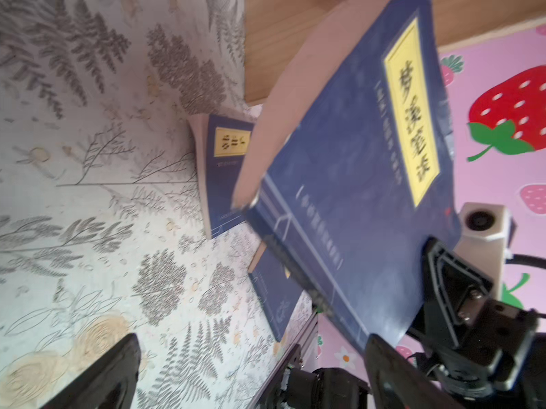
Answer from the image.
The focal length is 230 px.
**Robot, how far are your fingertips from the yellow label seen at x=404, y=69? Answer in cm. Leave out the unit.**
14.3

**Which way is the central navy book seen at x=348, y=209 from the fingertips, left or right, and how far? Answer in cm. Leave out the unit. Positive means right.**
4.5

**Where does the central navy book seen at x=348, y=209 lie vertically with respect to the gripper's line of approach, according to the wrist camera? Answer in cm. Leave out the unit. Positive means up.**
4.3

**how far do the fingers have to go forward to get to the central navy book seen at x=348, y=209
Answer in cm. Leave out the unit.**
3.3

